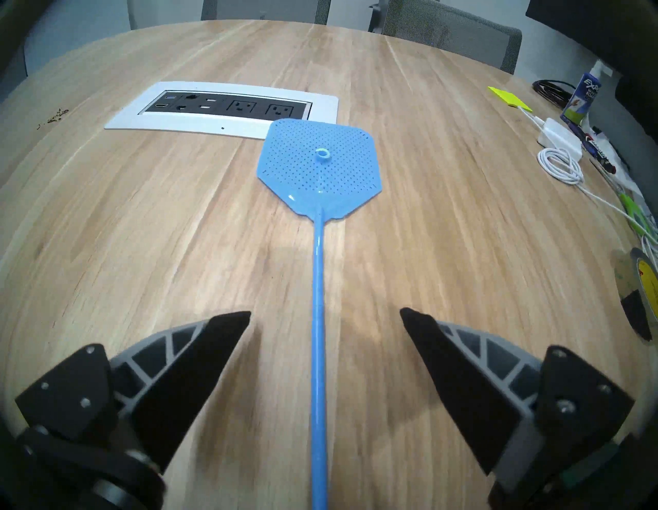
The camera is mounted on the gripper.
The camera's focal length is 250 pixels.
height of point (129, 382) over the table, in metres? roughly 0.059 meters
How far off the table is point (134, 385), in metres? roughly 0.059 meters
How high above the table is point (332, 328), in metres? roughly 0.000 meters
